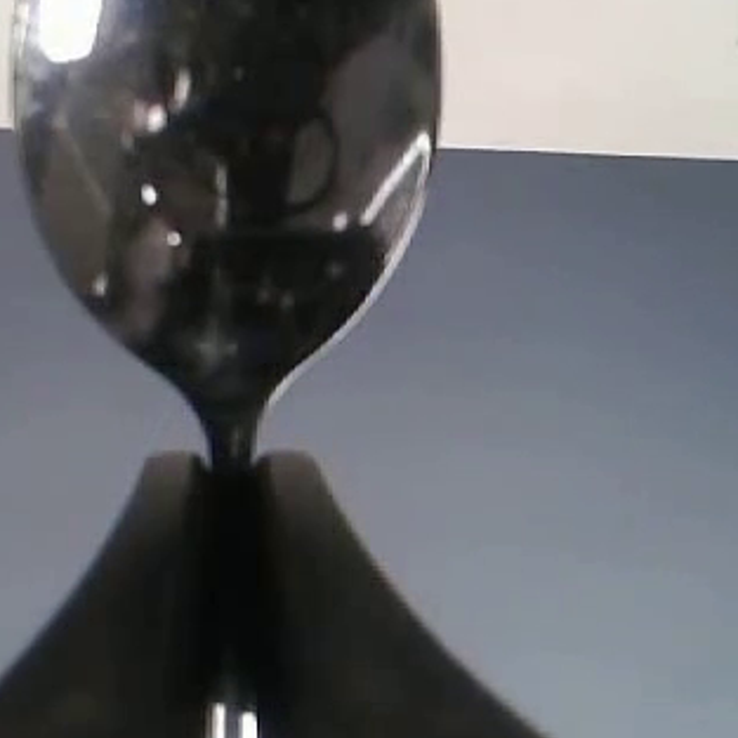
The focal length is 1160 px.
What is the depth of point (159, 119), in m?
0.104
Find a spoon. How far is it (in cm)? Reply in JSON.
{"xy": [227, 116], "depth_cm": 10.3}
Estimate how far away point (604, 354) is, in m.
0.766
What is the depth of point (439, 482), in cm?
72.7
